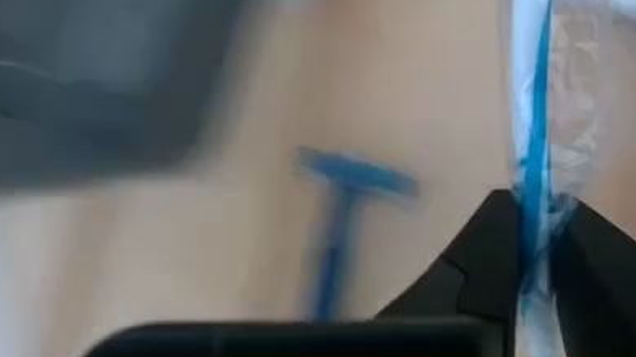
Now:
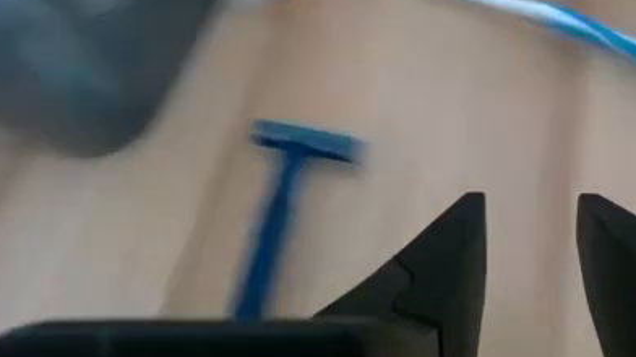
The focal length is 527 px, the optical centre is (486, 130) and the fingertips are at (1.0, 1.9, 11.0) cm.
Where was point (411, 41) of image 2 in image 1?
[466, 42]
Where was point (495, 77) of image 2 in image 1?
[566, 88]
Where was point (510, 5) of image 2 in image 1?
out of view
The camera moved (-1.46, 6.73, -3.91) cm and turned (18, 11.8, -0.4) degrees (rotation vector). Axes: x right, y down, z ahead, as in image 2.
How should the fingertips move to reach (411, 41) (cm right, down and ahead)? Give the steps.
Same point in image 1: (466, 42)
Lens distortion: small
Corrected for the turn = (466, 42) rotated by (-18, -11.8, 0.4) degrees = (354, 209)
Shift in y = 209 - 41 = 168 px
Pixels from centre = 209 - 130 = 79 px
Depth = (focal length * move down - pixels from centre * move ahead) / shift = (527 * 6.73 - 79 * (-3.91)) / 168 = (3546.71 - (-308.89)) / 168 = 3855.6 / 168 = 22.9 cm
Right of the camera = (x - centre x) * depth / focal length = (411 - 486) * 22.9 / 527 = -3.3 cm
Down from the camera = (y - centre y) * depth / focal length = (41 - 130) * 22.9 / 527 = -3.9 cm
Offset = (right, down, depth) - fingertips = (-3.3, -3.9, 22.9) - (1.0, 1.9, 11.0) = (-4.3, -5.8, 11.9) cm
Would the fingertips close on that exact spot? no
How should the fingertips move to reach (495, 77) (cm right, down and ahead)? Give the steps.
Same point in image 1: (566, 88)
Lens distortion: small
Corrected for the turn = (566, 88) rotated by (-18, -11.8, 0.4) degrees = (456, 256)
Shift in y = 256 - 77 = 179 px
Pixels from centre = 256 - 130 = 126 px
Depth = (focal length * move down - pixels from centre * move ahead) / shift = (527 * 6.73 - 126 * (-3.91)) / 179 = (3546.71 - (-492.66)) / 179 = 4039.37 / 179 = 22.6 cm
Right of the camera = (x - centre x) * depth / focal length = (495 - 486) * 22.6 / 527 = 0.4 cm
Down from the camera = (y - centre y) * depth / focal length = (77 - 130) * 22.6 / 527 = -2.3 cm
Offset = (right, down, depth) - fingertips = (0.4, -2.3, 22.6) - (1.0, 1.9, 11.0) = (-0.6, -4.2, 11.6) cm
Would the fingertips close on that exact spot? no
